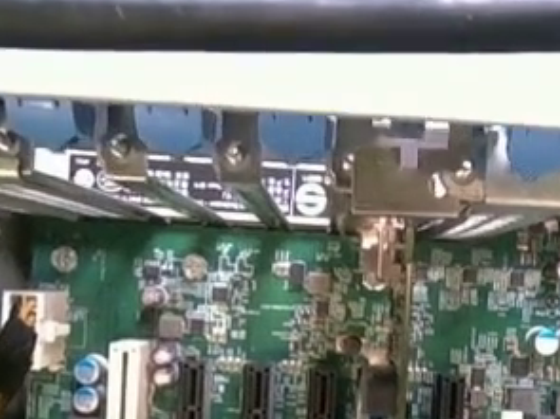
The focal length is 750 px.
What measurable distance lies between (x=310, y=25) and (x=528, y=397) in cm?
17.8

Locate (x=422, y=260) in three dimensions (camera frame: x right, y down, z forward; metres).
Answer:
(0.047, 0.017, 0.242)

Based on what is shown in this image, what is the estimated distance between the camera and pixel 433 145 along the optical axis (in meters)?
0.133

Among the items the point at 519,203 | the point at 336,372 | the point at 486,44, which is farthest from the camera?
the point at 336,372

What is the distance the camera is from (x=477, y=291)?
23.9 centimetres

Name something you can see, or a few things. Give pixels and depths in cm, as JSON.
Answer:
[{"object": "motherboard", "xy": [549, 319], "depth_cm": 23.7}]

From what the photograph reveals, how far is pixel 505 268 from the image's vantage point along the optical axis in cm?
24.0

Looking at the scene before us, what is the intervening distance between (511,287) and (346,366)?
2.37 inches

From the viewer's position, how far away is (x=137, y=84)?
94 millimetres

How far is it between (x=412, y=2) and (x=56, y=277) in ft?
0.609

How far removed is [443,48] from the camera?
91 mm

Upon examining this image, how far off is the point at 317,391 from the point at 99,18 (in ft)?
0.537

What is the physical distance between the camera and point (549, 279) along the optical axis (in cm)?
23.6

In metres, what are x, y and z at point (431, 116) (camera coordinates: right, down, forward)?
(0.019, -0.011, 0.092)

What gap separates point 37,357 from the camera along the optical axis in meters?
0.221

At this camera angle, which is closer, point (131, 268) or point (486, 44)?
point (486, 44)

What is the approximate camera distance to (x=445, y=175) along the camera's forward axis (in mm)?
134

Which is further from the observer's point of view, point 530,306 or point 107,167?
point 530,306
